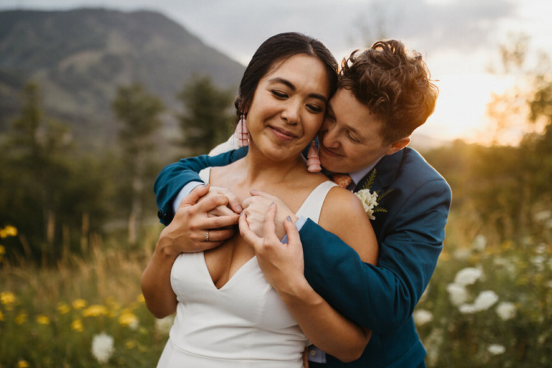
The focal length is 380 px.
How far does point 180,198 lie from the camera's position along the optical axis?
74.2 inches

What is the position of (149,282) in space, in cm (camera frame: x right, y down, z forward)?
(-60, 47, 180)

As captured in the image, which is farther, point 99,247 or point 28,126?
point 28,126

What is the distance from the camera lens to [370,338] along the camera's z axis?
1606 millimetres

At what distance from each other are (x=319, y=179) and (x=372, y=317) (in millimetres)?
716

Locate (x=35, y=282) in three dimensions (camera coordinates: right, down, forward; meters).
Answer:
(-3.14, 1.29, 5.04)

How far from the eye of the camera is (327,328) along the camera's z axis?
1361mm

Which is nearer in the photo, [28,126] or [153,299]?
[153,299]

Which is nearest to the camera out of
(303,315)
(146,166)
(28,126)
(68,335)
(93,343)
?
(303,315)

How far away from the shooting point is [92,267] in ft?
17.6

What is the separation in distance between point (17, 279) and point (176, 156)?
3967 centimetres

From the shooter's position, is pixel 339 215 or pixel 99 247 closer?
pixel 339 215

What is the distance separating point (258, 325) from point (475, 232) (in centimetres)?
606

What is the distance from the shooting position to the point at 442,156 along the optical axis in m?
59.0

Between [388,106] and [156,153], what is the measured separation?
5284cm

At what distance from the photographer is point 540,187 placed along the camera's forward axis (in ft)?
41.0

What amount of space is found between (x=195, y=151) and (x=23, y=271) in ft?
106

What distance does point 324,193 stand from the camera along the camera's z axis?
1.65m

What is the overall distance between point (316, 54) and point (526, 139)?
1335 cm

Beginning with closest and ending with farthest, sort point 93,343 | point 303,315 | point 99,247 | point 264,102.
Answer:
1. point 303,315
2. point 264,102
3. point 93,343
4. point 99,247

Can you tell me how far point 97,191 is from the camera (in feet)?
129

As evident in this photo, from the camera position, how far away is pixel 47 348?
140 inches

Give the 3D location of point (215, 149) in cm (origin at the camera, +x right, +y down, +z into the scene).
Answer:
(-39, -22, 248)
